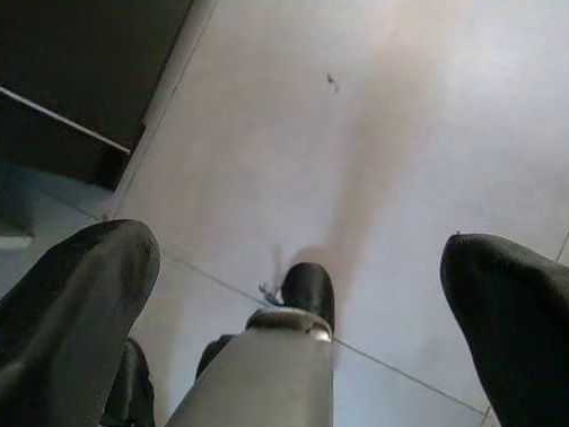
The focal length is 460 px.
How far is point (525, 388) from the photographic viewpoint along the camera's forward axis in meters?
0.08

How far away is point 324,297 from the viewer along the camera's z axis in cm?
61.3

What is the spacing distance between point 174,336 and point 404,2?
0.58 m

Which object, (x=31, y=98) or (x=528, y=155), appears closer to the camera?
(x=31, y=98)

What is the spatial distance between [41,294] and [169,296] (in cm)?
61.6

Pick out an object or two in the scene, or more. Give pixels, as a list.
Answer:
- dark fridge (41, 27)

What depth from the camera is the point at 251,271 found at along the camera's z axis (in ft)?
2.12

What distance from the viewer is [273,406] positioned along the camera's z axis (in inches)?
6.93

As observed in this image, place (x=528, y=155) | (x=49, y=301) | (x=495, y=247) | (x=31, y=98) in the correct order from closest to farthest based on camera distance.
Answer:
(x=49, y=301)
(x=495, y=247)
(x=31, y=98)
(x=528, y=155)

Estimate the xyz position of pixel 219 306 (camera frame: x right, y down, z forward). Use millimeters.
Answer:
(-93, 133, 651)

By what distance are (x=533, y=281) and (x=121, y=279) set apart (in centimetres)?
7.0

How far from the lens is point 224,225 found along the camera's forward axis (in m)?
0.65

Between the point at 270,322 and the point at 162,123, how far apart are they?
46.6cm

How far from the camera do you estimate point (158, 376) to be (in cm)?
65.5

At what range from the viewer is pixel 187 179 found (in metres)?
0.66

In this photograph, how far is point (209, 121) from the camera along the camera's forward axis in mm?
667

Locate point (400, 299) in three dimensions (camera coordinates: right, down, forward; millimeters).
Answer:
(154, 116, 625)

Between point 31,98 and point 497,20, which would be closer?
point 31,98
